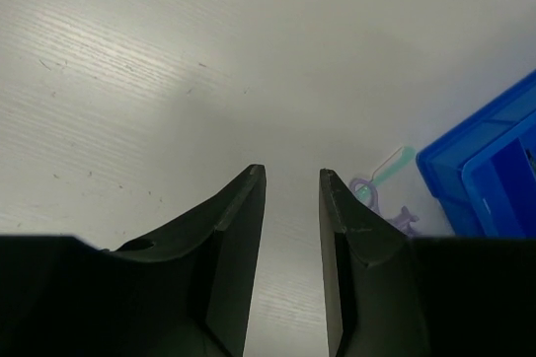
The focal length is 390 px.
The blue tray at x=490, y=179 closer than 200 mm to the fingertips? No.
